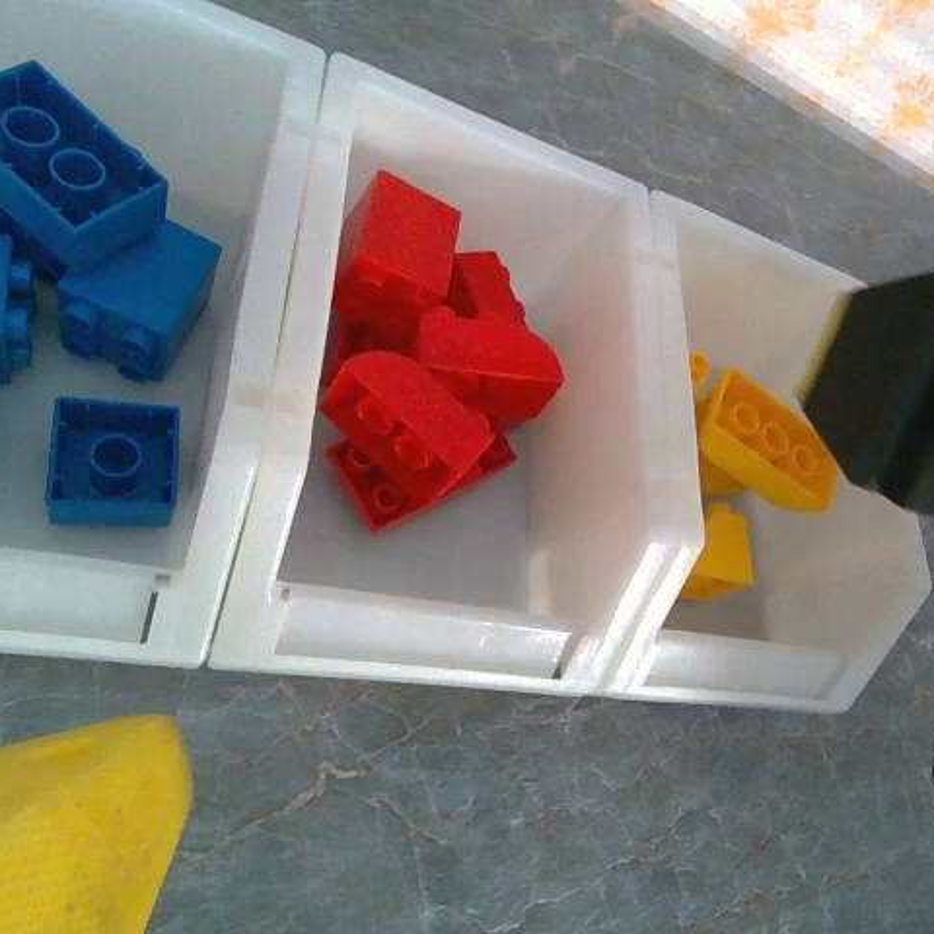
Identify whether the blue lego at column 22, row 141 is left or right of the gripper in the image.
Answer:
Easy: left.
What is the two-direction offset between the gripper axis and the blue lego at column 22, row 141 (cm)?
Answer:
Move 14.9 cm to the left and 6.2 cm up.
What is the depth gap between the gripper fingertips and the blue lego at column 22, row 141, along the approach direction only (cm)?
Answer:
About 15.6 cm, forward only.
